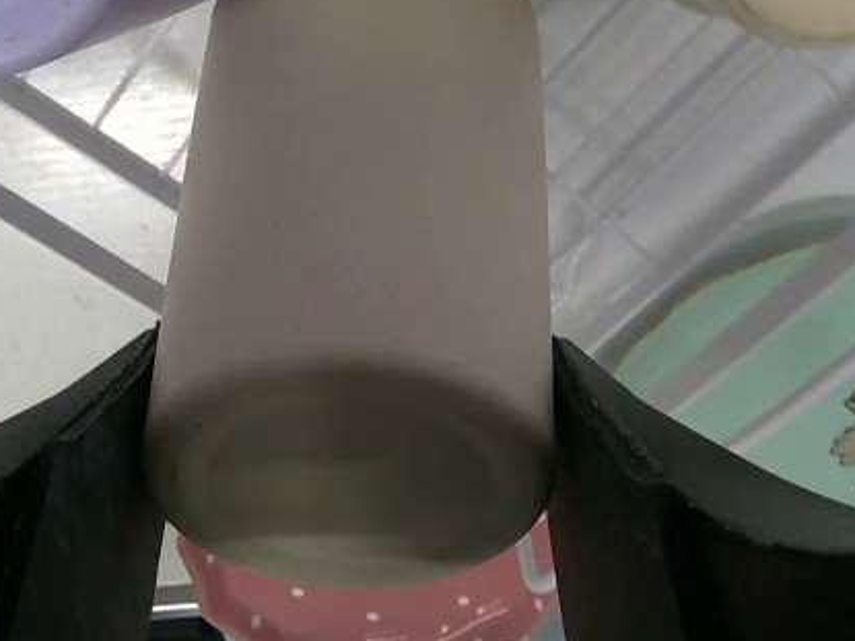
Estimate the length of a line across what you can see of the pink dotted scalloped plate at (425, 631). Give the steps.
Actual span ≈ 17.8 cm
Edge pixels: (202, 609), (544, 619)
Apparent span = √((544 − 202)² + (619 − 609)²) = 342 px
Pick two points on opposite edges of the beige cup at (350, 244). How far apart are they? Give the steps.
Actual span ≈ 6.0 cm
Edge pixels: (176, 244), (546, 244)
Apparent span = 546 − 176 = 370 px
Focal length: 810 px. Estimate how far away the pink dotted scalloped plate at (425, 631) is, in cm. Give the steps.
Distance from the camera = focal length × actual span ÷ apparent span = 810 × 17.8 ÷ 342 = 42.2 cm
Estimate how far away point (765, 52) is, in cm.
30.5
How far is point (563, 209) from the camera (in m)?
0.335
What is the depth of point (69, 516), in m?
0.091
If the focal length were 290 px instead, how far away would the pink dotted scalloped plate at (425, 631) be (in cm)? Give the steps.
Distance from the camera = focal length × actual span ÷ apparent span = 290 × 17.8 ÷ 342 = 15.1 cm
